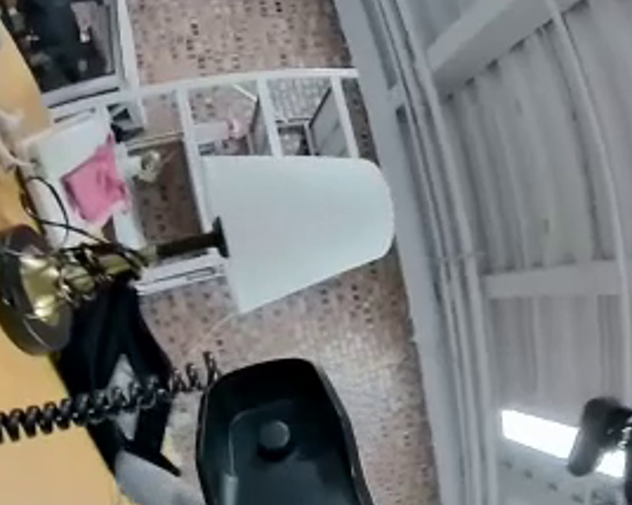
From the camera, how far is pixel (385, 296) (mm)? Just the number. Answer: 2636
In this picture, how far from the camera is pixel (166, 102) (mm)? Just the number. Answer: 2414
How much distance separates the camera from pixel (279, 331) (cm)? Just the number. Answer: 237.2
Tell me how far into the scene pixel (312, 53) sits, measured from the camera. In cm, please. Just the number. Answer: 279.0
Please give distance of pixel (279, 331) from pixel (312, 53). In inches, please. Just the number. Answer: 84.5
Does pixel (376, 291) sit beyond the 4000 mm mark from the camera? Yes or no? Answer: No.
